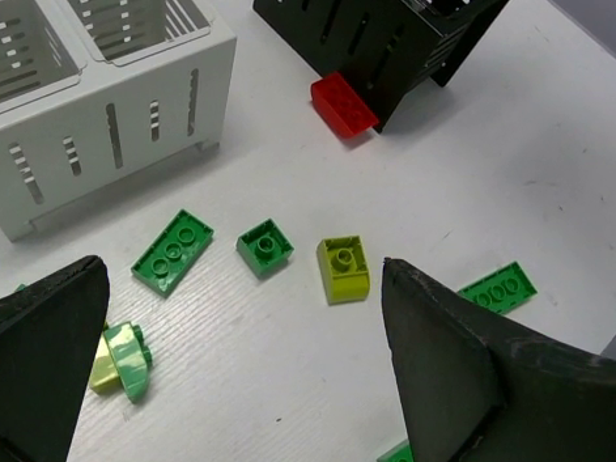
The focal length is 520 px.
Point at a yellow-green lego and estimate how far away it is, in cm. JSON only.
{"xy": [342, 259], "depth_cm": 41.8}
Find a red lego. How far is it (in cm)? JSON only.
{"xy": [339, 105], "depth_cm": 46.8}
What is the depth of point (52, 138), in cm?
31.7
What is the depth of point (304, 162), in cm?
46.1
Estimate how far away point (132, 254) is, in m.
0.400
